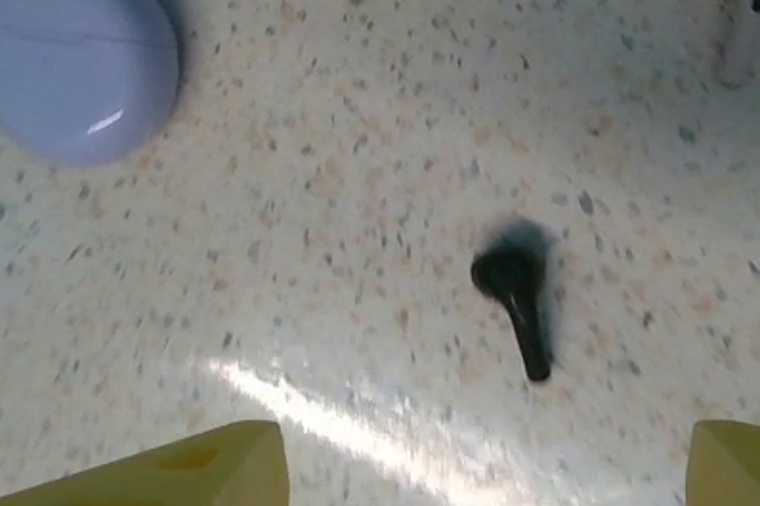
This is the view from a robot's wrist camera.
The z-distance from the camera to the black earbud @ [516, 291] is 163 mm.
The lateral shift required before the jaws line up with the black earbud @ [516, 291] is 7 mm to the right.
